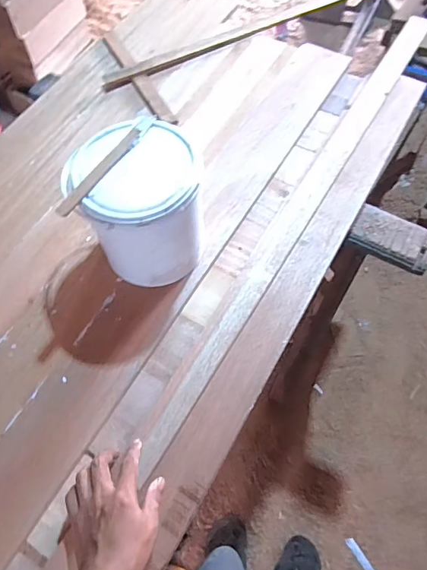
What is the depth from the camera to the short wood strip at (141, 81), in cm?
94.2
